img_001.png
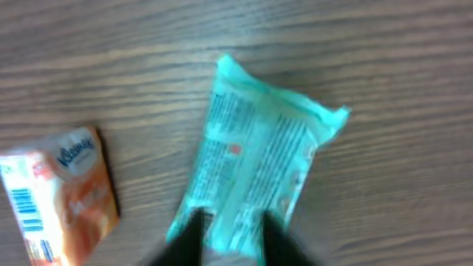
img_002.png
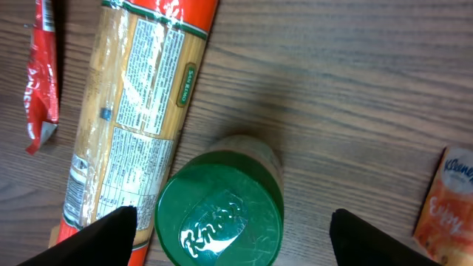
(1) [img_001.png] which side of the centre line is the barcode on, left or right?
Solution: left
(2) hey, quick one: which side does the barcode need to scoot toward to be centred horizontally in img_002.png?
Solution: right
